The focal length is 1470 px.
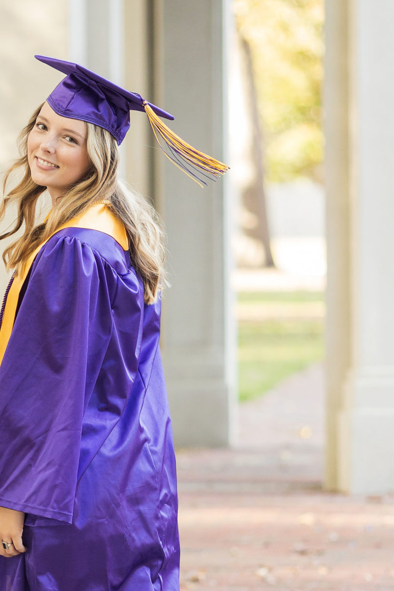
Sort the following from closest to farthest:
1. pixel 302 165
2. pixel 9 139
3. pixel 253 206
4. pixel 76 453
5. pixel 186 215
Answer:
pixel 76 453, pixel 9 139, pixel 186 215, pixel 253 206, pixel 302 165

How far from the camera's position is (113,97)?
3.39 m

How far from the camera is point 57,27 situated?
9.32 m

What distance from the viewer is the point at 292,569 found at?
23.9 ft

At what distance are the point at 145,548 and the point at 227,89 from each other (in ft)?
30.6

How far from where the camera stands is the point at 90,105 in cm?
335

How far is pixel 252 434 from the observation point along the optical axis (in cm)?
1328

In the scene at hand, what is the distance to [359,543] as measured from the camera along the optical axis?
7895mm

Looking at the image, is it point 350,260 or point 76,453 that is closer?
point 76,453

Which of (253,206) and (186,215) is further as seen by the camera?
(253,206)

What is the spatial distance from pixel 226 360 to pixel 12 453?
9.07 m

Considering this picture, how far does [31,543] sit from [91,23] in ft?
22.4

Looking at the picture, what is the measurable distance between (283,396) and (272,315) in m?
12.1

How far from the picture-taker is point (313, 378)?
773 inches

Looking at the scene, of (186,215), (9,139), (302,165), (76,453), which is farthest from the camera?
(302,165)

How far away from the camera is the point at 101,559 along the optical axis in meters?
3.13

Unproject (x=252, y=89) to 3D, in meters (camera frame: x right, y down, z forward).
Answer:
(1.38, -5.11, 36.62)

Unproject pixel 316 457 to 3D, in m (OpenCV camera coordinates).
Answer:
(0.95, 1.29, 11.64)

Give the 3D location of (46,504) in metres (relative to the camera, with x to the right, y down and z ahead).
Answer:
(-0.32, 0.44, 3.06)

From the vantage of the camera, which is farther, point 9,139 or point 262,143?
point 262,143

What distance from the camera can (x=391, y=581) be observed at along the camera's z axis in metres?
6.93

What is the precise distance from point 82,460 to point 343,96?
671 centimetres

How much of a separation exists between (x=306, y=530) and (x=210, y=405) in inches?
152
